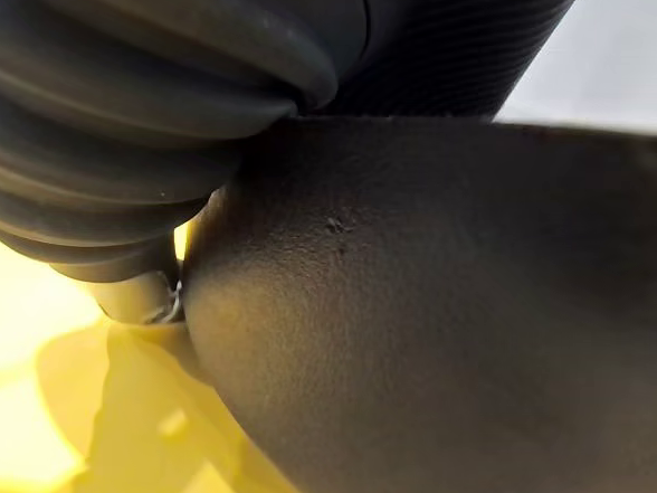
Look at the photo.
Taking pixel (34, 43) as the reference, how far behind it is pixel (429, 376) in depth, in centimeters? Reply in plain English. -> The distance from the camera to pixel (429, 376) exceeds that to pixel (34, 43) by 3.3 centimeters.
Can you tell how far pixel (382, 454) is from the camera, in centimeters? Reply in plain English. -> The z-distance from the camera to pixel (382, 454) is 7.7 centimeters.
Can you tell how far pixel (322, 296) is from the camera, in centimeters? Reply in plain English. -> In camera coordinates, pixel (322, 296) has a depth of 8.7 centimeters.
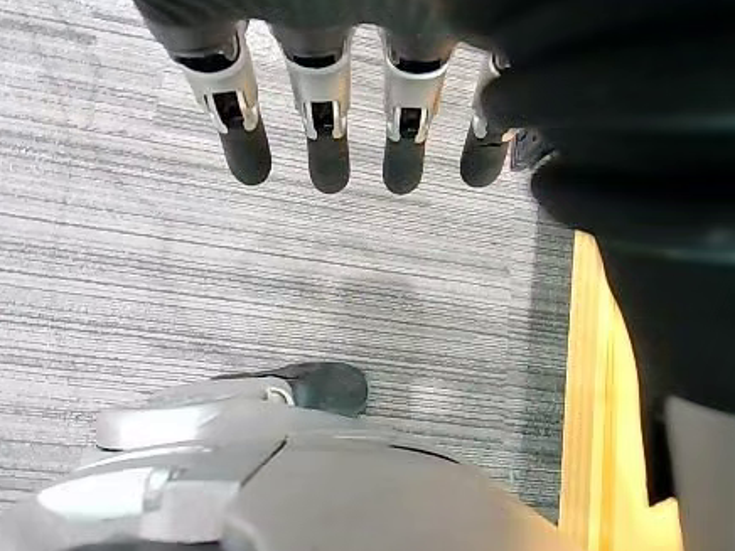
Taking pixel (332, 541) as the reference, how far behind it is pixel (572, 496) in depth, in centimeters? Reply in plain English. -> The distance from the camera to pixel (572, 496) exceeds that to pixel (332, 541) by 34.4 centimeters.
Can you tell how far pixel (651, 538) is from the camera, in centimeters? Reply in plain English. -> The z-distance from the camera to pixel (651, 538) is 41.4 centimeters.
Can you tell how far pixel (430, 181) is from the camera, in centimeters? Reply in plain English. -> In camera coordinates, pixel (430, 181) has a depth of 65.4 centimeters.
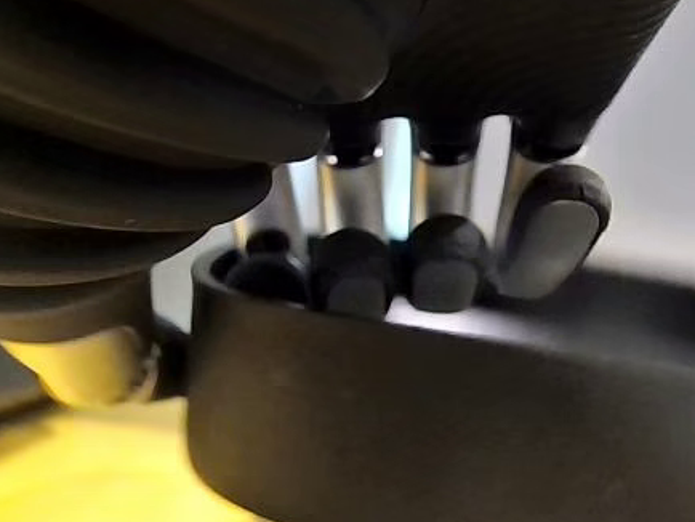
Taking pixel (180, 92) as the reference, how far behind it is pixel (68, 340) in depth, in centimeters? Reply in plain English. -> The distance from the camera to pixel (68, 340) exceeds that to pixel (180, 92) by 3.4 centimeters.
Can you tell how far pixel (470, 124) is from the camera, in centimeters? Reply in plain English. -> The z-distance from the camera to pixel (470, 124) is 9.4 centimeters.
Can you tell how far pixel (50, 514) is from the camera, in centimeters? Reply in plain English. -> In camera coordinates, pixel (50, 514) has a depth of 14.9 centimeters.
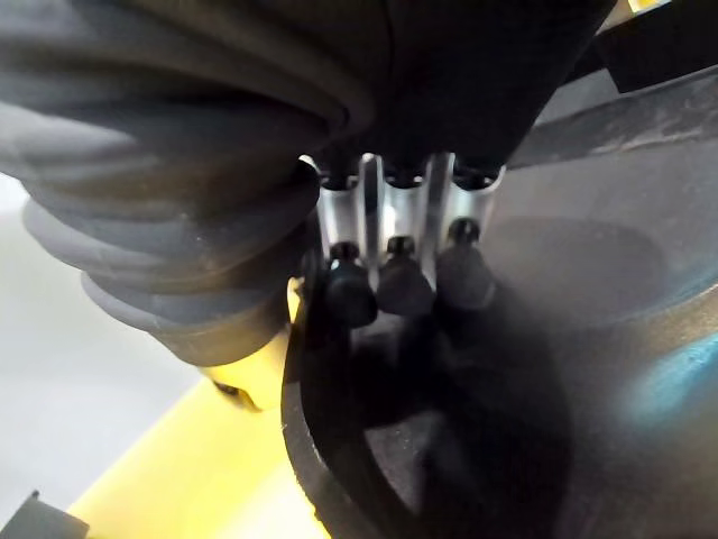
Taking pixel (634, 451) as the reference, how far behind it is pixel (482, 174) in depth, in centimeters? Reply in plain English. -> The distance from the camera to pixel (482, 174) exceeds that to pixel (634, 451) by 2.3 centimeters.
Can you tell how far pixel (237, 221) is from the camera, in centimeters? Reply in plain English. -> The z-distance from the camera to pixel (237, 221) is 6.1 centimeters.
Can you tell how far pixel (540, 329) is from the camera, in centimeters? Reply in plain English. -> In camera coordinates, pixel (540, 329) has a depth of 10.2 centimeters.
